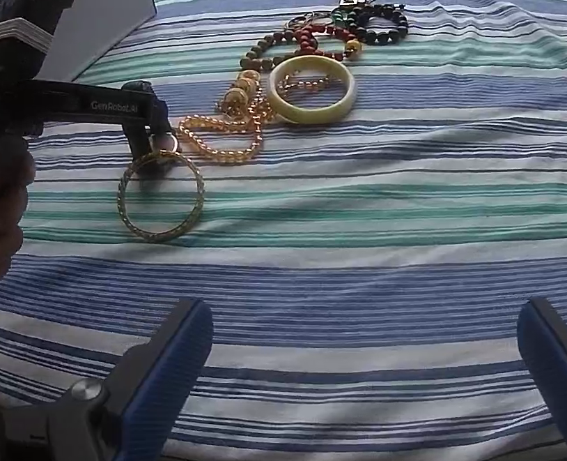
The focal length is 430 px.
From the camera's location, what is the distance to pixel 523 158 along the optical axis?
285mm

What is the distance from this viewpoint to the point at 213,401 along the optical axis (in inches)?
8.76

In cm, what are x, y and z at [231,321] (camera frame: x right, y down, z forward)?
(-3.2, 5.4, 25.0)

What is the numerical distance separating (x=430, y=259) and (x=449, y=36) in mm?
273

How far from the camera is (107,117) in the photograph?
0.21 meters

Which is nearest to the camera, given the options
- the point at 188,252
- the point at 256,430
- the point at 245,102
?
the point at 256,430

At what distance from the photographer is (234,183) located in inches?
12.30

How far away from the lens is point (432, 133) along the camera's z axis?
0.31 metres

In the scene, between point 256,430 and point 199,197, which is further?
point 199,197

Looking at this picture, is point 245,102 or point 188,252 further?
point 245,102

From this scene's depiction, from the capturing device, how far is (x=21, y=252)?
0.30m

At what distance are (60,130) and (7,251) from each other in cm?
23.0

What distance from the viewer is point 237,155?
32.4cm

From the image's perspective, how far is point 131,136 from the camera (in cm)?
30.3

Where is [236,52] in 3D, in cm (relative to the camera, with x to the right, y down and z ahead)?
(-5.4, -18.3, 42.1)

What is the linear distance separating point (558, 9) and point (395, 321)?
0.48m

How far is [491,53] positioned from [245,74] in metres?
0.25
